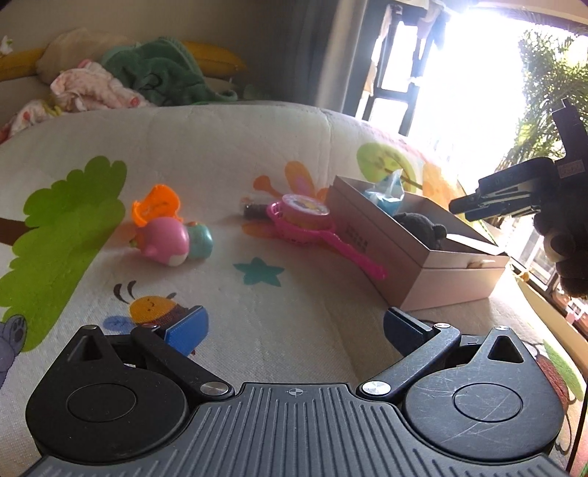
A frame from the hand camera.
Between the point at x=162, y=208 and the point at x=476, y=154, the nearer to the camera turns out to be the point at x=162, y=208.
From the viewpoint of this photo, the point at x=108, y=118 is 12.4 in away.
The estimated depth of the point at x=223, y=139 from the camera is 14.8 in.
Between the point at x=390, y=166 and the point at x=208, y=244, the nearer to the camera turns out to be the point at x=208, y=244.
